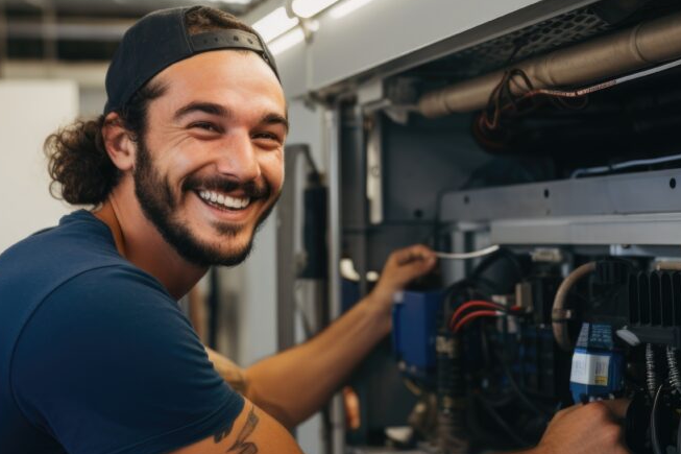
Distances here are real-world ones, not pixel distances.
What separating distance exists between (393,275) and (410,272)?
0.03 m

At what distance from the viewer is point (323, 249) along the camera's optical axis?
1.58m

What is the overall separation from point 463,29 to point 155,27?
498mm

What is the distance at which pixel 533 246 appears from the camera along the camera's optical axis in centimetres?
133

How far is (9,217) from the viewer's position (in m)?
3.05

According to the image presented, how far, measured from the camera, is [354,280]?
155 cm

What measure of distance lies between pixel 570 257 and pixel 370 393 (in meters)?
0.49

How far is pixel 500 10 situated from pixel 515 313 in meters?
0.50

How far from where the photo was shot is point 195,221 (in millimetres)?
1229

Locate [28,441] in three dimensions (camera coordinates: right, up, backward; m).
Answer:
(-0.37, -0.25, -0.99)

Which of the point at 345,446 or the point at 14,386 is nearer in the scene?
the point at 14,386

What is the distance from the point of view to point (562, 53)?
1.09m

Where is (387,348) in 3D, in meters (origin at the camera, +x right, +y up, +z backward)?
(0.09, -0.22, -1.57)

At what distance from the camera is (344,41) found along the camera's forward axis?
4.20 feet

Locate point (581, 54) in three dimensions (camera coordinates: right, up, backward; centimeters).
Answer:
(29, 21, -105)

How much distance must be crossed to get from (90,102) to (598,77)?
4725 mm

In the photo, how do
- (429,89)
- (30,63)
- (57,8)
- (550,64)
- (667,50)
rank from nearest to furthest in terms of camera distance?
(667,50) → (550,64) → (429,89) → (57,8) → (30,63)

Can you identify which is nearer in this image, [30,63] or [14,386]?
[14,386]

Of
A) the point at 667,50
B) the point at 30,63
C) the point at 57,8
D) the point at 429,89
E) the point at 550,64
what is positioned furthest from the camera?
the point at 30,63

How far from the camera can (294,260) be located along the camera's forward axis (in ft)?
5.31

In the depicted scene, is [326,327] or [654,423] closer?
[654,423]

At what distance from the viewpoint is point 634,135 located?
1316 mm

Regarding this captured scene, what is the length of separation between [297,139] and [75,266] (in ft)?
3.26
